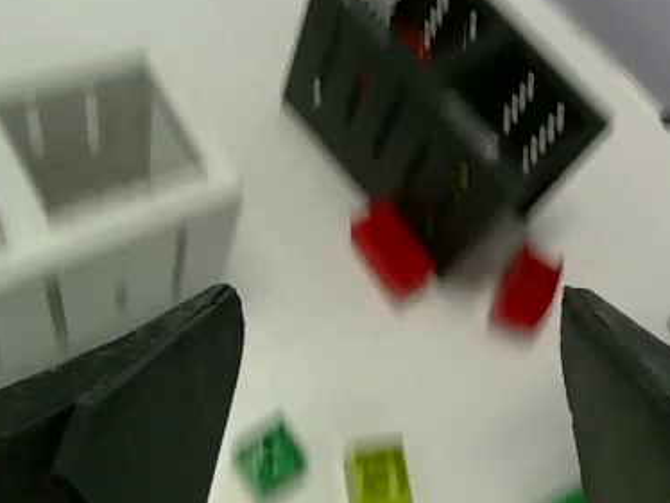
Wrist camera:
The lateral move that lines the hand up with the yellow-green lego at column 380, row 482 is 20 millimetres left.
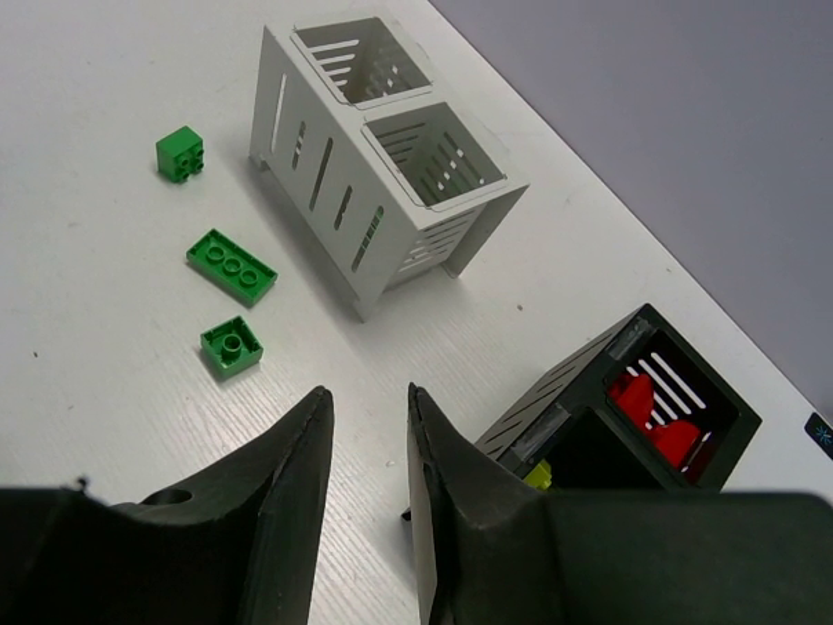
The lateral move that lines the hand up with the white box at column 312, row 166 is 55 millimetres left.
